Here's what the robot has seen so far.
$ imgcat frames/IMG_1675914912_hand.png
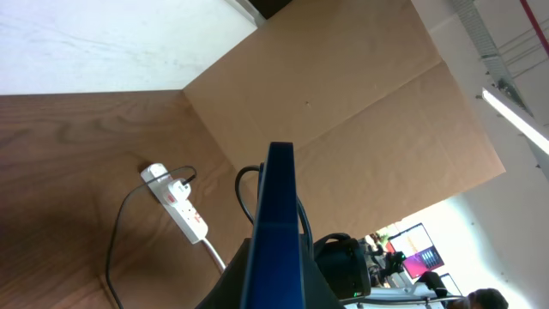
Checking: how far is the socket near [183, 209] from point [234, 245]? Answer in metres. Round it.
0.22 m.
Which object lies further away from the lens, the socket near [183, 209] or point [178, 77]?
Point [178, 77].
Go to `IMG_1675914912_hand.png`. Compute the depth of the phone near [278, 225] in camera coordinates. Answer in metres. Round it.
0.08 m.
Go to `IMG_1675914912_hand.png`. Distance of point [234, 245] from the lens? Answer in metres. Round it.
0.79 m.
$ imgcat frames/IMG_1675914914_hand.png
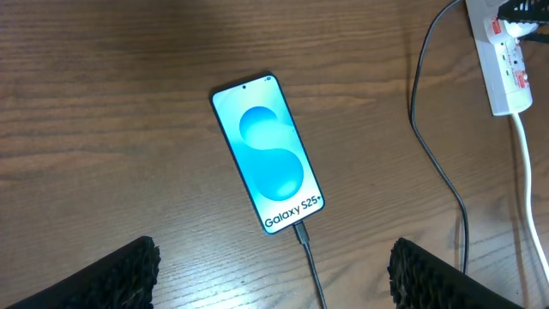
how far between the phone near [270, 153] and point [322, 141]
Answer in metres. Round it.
0.07 m.
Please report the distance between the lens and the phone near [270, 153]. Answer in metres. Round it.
0.29 m.
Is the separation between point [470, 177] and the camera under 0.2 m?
No.
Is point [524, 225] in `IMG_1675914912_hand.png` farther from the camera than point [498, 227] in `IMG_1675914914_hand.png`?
Yes.
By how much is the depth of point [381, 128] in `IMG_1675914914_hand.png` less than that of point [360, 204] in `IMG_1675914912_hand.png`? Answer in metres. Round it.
0.64 m.
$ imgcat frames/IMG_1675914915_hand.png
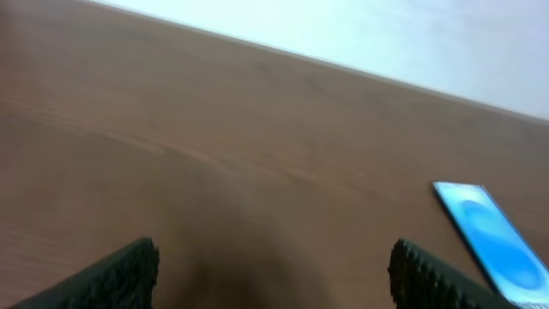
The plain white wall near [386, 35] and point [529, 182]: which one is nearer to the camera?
Point [529, 182].
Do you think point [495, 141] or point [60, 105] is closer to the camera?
Point [60, 105].
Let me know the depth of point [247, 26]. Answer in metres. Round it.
0.53 m.
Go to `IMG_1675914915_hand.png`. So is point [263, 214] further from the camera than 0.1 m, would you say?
Yes.
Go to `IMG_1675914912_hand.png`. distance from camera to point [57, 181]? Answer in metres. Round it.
0.45 m.
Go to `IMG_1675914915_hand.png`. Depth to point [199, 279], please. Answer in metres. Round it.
0.20 m.
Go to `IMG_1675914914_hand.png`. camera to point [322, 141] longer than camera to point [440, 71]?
No.
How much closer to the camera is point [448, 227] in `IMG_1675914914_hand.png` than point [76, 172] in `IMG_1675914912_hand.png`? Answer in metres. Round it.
0.12 m.
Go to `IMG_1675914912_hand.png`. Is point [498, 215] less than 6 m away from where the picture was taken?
Yes.
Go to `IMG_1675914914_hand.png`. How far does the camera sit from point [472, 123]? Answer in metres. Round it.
0.40 m.
